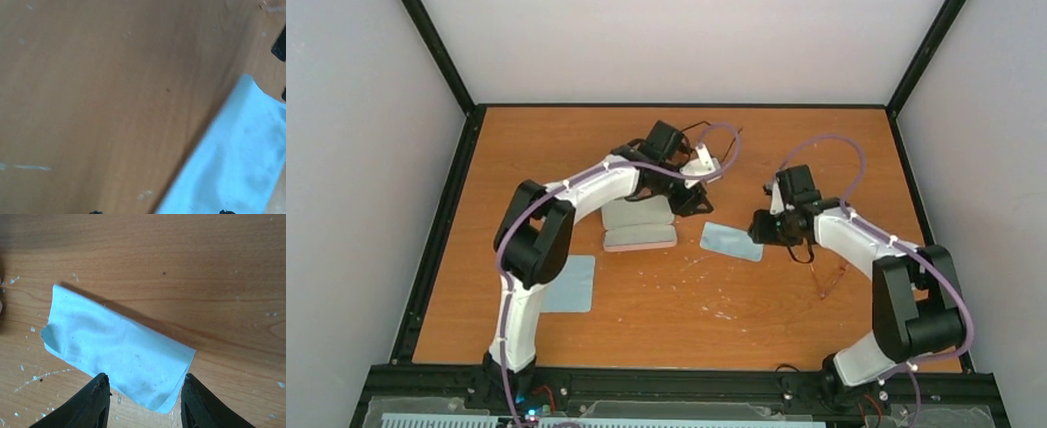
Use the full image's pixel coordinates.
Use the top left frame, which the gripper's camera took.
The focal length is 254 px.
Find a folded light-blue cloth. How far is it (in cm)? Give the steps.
Position in the image: (232, 173)
Endpoints: (195, 148), (271, 196)
Size in the image = sqrt((271 - 195)^2 + (196 - 148)^2) = 90 px
Physical size: about 6.6 cm
Depth = focal length * physical size / size in the image = 254 * 6.6 / 90 = 18.6 cm
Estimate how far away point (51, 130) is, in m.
0.184
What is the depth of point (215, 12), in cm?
23.8
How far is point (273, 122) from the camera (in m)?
0.207
